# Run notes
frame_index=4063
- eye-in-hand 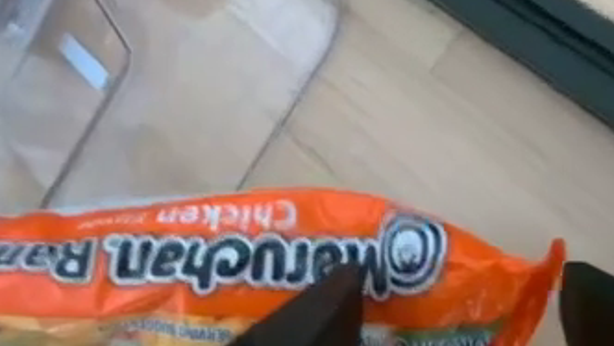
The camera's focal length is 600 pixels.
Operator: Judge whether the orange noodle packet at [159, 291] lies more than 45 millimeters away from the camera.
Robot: yes
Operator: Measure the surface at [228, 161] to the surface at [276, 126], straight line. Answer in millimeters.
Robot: 24
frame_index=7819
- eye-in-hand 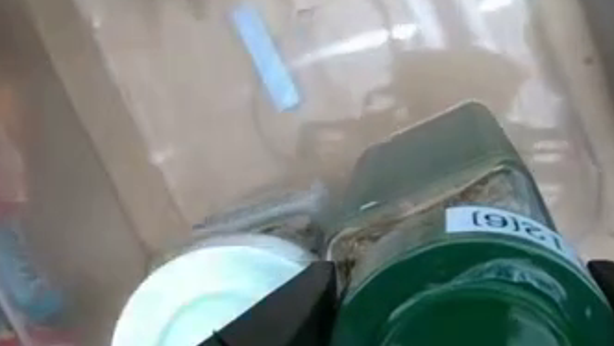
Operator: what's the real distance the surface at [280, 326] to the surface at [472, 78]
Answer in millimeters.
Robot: 146
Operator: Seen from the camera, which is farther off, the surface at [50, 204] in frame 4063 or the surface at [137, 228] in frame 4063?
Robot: surface at [50, 204] in frame 4063
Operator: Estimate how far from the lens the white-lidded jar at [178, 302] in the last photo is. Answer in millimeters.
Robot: 122
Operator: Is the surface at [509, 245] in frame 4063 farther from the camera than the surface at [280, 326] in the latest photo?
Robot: yes
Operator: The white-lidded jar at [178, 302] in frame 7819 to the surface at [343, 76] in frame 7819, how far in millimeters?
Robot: 112
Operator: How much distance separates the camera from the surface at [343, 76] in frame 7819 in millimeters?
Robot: 209
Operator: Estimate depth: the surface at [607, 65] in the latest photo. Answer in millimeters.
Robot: 191
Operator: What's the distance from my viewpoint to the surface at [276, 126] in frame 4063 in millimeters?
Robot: 221
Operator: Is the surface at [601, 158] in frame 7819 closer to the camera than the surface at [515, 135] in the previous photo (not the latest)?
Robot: no
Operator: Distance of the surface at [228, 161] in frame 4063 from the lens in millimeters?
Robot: 232
